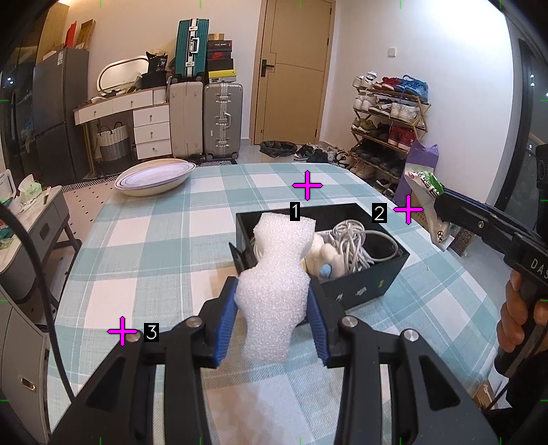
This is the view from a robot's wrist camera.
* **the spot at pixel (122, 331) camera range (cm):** 16.6
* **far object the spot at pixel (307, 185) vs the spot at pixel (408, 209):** spot at pixel (408, 209)
